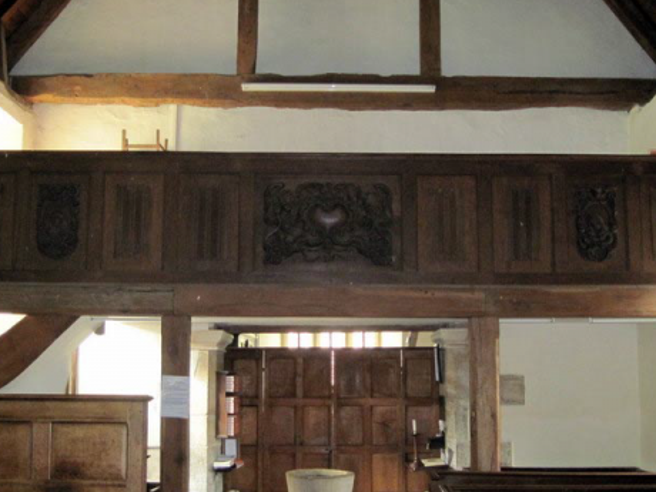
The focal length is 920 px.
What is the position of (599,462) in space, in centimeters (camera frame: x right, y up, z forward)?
(292, -233, 997)

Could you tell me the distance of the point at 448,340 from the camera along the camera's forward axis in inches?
416

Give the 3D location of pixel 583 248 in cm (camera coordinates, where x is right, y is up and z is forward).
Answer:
(200, -2, 727)

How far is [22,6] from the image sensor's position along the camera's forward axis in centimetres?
847

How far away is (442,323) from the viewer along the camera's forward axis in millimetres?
10697

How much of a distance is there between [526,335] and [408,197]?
11.8 feet

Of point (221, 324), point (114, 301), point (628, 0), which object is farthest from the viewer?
point (221, 324)

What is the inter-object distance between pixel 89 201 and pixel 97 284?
0.66 meters

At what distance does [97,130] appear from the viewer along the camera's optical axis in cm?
911

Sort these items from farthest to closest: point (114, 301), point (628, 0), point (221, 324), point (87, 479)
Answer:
1. point (221, 324)
2. point (628, 0)
3. point (114, 301)
4. point (87, 479)

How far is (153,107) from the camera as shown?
9.14 m

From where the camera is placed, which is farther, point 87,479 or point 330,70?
point 330,70

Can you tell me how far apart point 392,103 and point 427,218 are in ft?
6.74

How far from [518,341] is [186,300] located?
453 centimetres

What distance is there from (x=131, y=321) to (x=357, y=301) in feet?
11.8

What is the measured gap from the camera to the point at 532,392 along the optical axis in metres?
10.1

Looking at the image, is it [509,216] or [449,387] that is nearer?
[509,216]

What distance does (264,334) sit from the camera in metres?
11.8

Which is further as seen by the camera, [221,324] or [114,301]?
[221,324]

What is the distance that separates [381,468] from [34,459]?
6.31m

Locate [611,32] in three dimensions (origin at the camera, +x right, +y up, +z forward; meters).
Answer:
(2.75, 2.07, 9.05)

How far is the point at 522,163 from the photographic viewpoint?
733cm

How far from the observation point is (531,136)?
9216 mm
